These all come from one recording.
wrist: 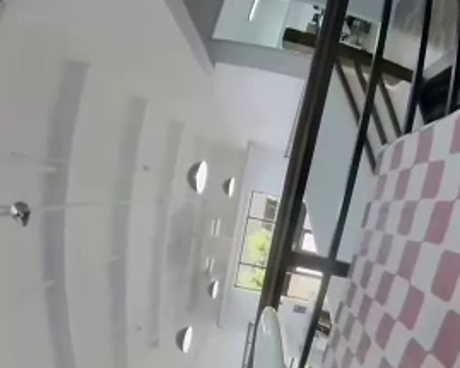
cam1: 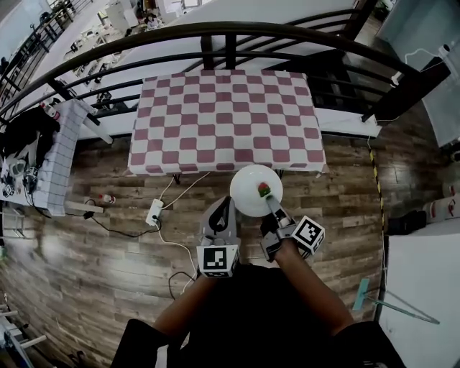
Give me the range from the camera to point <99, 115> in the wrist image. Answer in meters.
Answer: Looks like 3.81 m.
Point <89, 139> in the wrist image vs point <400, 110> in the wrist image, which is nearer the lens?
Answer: Should be point <400, 110> in the wrist image.
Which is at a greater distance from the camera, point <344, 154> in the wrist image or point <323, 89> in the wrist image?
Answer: Point <344, 154> in the wrist image is farther.
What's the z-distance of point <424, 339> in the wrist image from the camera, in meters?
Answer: It's about 0.31 m away.
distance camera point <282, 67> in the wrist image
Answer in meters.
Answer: That's 3.57 m.
